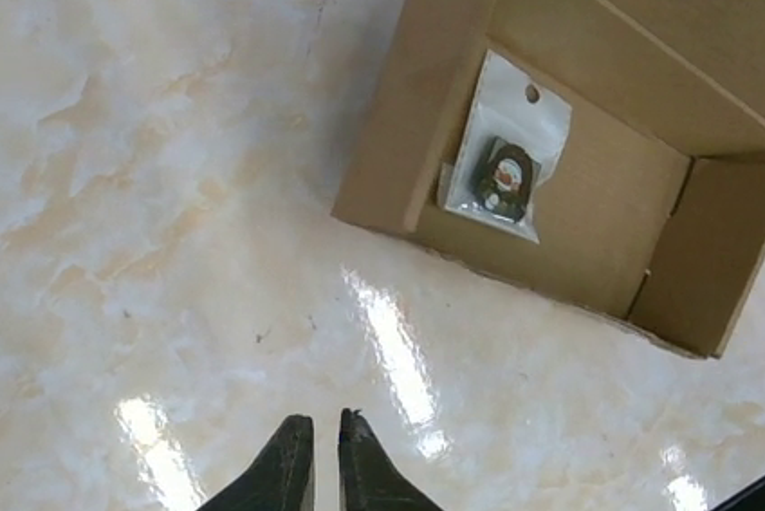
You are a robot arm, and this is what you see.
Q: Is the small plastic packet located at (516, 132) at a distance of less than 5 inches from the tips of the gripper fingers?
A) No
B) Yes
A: A
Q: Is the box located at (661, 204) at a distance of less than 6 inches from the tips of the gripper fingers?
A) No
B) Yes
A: A
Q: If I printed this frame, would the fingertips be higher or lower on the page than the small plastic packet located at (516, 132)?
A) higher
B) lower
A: B
